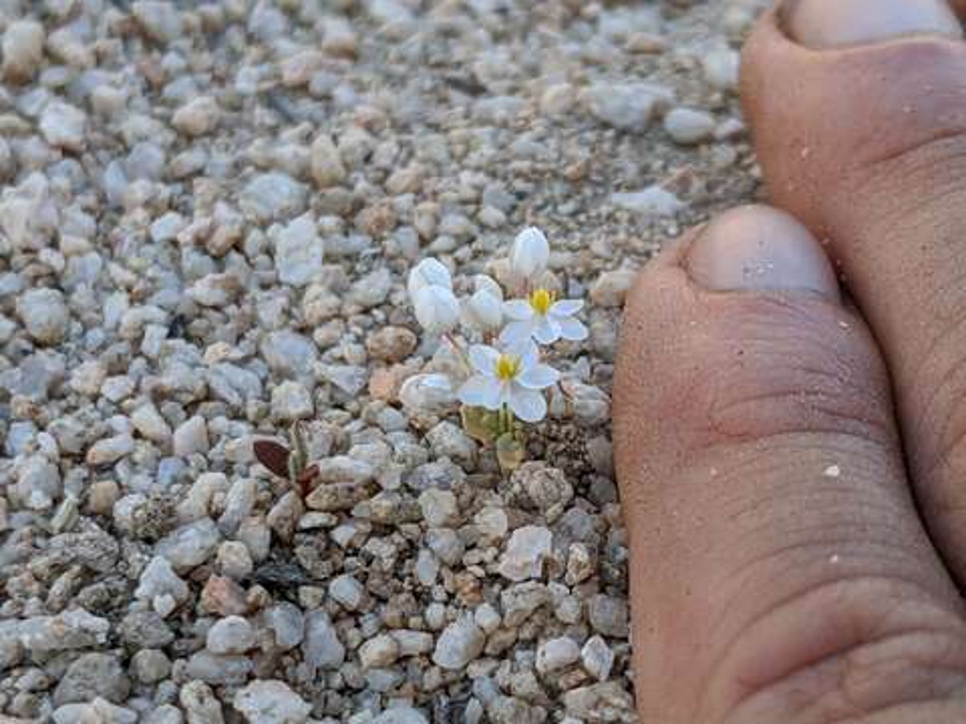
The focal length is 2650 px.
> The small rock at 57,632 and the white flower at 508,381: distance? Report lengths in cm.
3.5 centimeters
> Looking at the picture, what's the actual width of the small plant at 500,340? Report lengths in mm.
11 millimeters
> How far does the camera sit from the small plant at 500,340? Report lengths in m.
0.182 meters
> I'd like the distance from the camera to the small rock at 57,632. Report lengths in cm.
17.5 centimeters
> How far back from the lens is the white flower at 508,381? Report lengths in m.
0.180 meters
